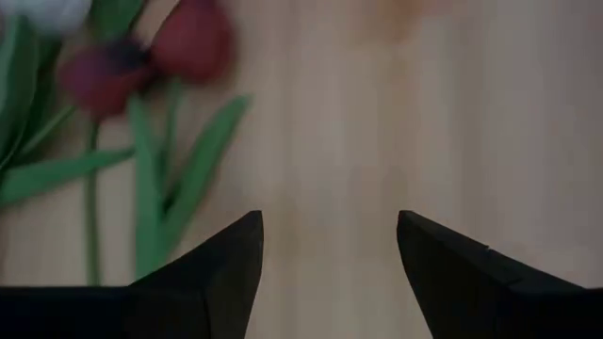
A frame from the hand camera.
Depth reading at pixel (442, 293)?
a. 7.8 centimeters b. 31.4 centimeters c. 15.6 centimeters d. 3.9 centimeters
a.
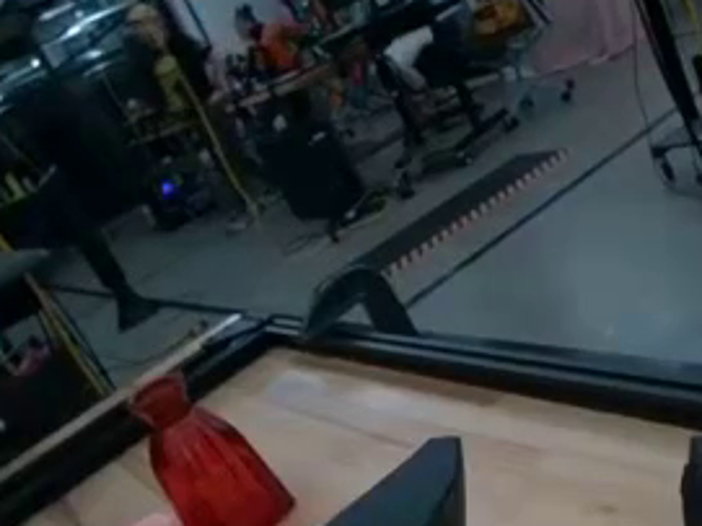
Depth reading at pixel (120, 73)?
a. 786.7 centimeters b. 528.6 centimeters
b.
